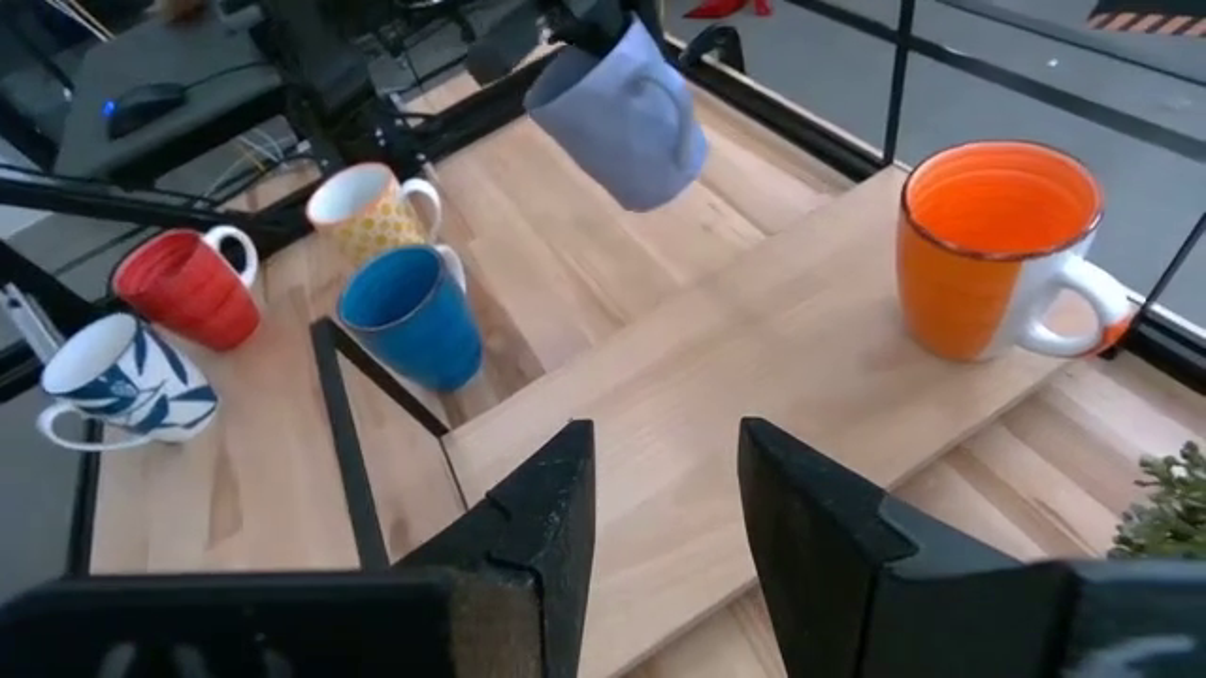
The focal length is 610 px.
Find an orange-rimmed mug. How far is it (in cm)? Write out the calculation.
Position in the image: (1003, 198)
Edge pixels: (1009, 142), (1016, 344)
Span in pixels = sqrt((1016 - 1009)**2 + (344 - 142)**2) = 202 px
Real span ~ 10.8 cm
Depth = focal length * real span / span in pixels = 610 * 10.8 / 202 = 32.6 cm
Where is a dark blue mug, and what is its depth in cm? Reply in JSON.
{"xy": [404, 332], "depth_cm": 43.7}
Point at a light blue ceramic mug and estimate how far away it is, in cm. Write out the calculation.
Position in the image: (609, 104)
Edge pixels: (571, 157), (681, 76)
Span in pixels = sqrt((681 - 571)**2 + (157 - 76)**2) = 137 px
Real span ~ 8.2 cm
Depth = focal length * real span / span in pixels = 610 * 8.2 / 137 = 36.5 cm
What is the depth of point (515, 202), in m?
0.65
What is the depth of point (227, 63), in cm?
94.4
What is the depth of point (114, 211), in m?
0.63
